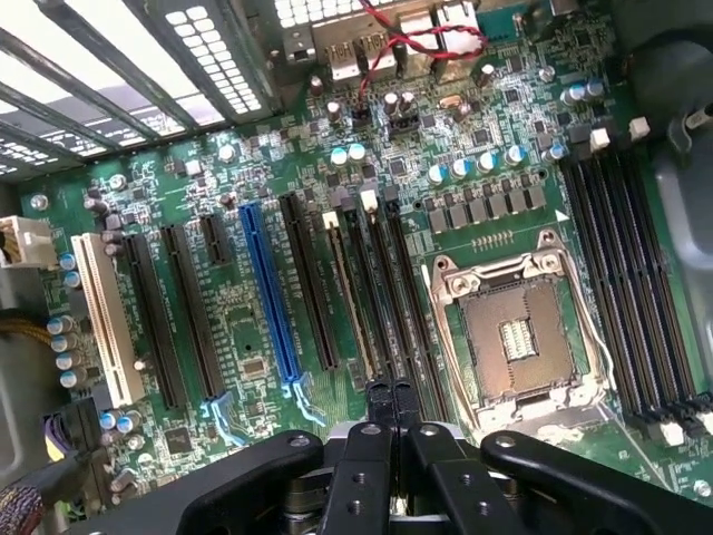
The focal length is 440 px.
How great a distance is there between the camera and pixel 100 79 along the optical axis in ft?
0.519

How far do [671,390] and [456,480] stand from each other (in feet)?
0.649

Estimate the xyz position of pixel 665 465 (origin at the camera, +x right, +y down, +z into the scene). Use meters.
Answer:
(0.161, 0.100, 0.225)

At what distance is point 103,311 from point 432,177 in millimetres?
173

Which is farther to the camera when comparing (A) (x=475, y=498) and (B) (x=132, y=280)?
(B) (x=132, y=280)

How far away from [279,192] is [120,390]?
0.124m

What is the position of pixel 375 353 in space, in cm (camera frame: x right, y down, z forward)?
(1.0, 4.1, 22.3)

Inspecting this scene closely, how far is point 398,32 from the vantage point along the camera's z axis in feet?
0.670

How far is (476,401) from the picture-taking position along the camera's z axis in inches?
8.81

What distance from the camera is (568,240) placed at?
22.6 cm

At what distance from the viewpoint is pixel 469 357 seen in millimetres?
225

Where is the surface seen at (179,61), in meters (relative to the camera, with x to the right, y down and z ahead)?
(-0.063, -0.076, 0.156)

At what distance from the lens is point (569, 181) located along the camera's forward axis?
0.723 ft

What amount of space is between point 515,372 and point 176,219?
0.191m

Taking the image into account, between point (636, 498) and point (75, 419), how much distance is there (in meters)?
0.228

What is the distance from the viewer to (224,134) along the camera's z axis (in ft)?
0.741

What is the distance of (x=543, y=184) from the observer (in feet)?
0.740

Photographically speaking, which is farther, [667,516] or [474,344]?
[474,344]

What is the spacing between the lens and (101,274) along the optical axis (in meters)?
0.212

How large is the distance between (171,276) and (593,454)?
0.236 m

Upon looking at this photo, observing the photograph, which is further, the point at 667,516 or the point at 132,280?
the point at 132,280
